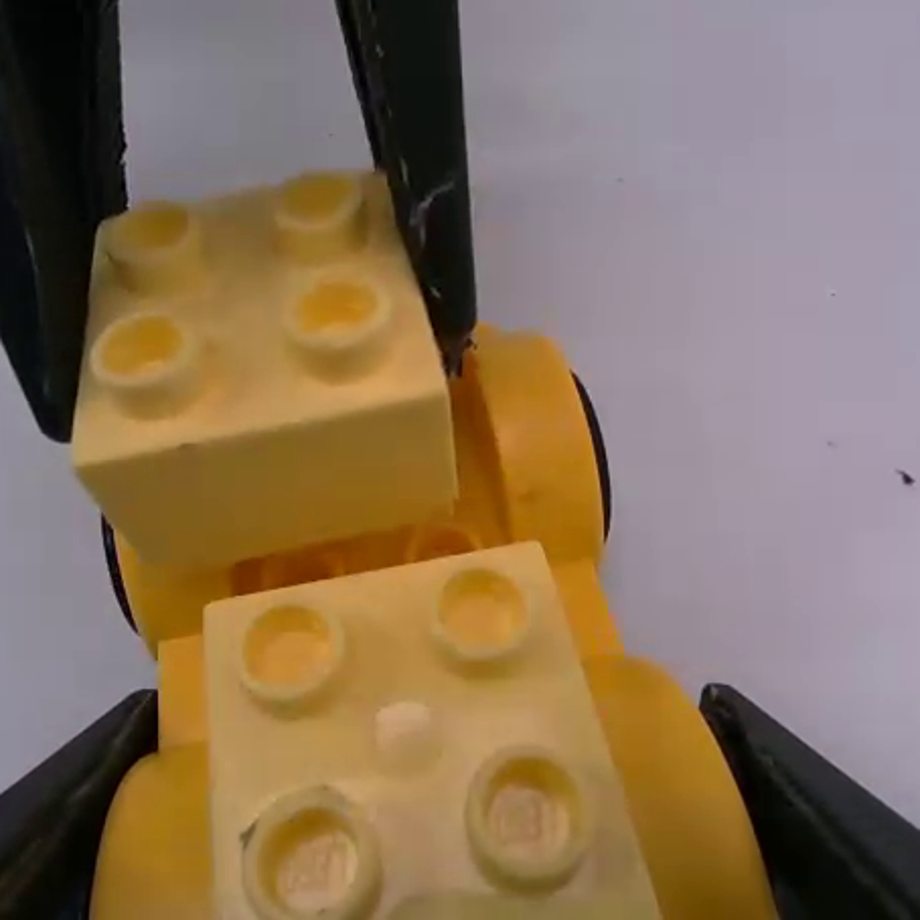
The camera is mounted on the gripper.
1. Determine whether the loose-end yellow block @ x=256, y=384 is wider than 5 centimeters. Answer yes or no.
No
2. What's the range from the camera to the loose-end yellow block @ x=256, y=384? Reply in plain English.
From the viewpoint of this photo, the loose-end yellow block @ x=256, y=384 is 7 centimeters away.
